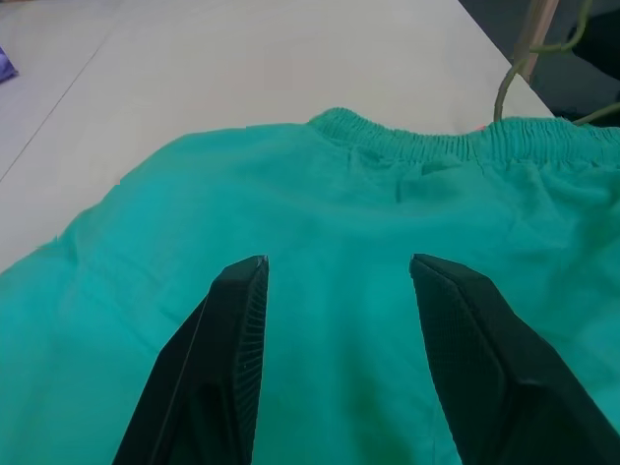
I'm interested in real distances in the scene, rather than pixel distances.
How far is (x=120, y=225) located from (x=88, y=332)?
0.154ft

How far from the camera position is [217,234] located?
6.39 inches

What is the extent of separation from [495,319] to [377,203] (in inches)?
5.08

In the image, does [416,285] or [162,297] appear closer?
[416,285]

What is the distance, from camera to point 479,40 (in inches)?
13.31

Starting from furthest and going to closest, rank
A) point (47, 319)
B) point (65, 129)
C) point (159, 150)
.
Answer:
point (65, 129) → point (159, 150) → point (47, 319)

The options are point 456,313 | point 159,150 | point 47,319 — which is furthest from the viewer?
point 159,150

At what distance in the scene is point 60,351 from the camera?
0.458 feet

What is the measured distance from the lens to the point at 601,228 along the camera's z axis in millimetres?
162

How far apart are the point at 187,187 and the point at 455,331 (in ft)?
0.45

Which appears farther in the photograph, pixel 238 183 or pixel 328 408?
pixel 238 183

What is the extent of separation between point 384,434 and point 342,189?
0.11m

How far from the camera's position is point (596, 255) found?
0.506ft

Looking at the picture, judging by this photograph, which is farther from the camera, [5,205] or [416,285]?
[5,205]

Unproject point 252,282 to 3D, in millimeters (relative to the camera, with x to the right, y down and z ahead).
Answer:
(-12, 11, 81)

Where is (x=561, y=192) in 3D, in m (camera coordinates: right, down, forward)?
(0.116, -0.019, 0.177)

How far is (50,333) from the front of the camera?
144 mm

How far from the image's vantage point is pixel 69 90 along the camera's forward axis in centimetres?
33.9

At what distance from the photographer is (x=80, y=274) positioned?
156 mm

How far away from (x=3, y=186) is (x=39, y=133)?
6.2 cm

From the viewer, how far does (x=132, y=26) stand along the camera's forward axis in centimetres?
43.8

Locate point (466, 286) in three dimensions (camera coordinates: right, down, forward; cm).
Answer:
(3.1, 1.1, 7.6)

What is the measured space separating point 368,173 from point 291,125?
0.176ft
